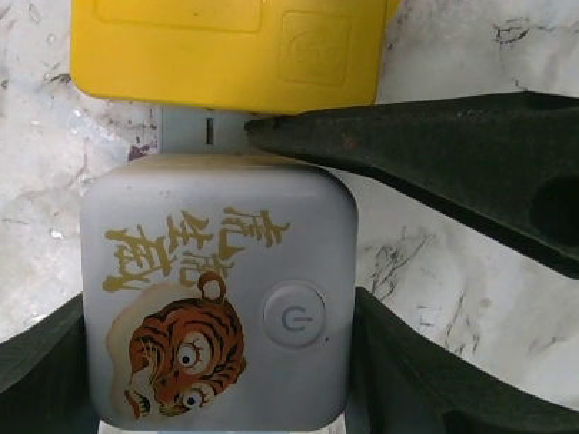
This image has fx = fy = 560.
How far is point column 275, row 341 from me, looking through this camera? -> about 11.5 centimeters
Quick one: point column 463, row 177 or point column 419, row 52, which is farther out from the camera? -> point column 419, row 52
How far does the camera sit from point column 433, row 146? -> about 8.2 centimeters
What distance separates point column 116, row 314 from the camera? -> about 11.1 centimeters
Please estimate how far point column 463, row 177 lies from point column 433, row 146. -> about 0.7 centimeters
What depth does the camera see point column 33, row 163 at? -> about 18.3 centimeters
the depth at point column 360, row 17? -> about 10.7 centimeters
Distance between point column 116, row 314 and point column 33, row 163 please -> about 9.6 centimeters
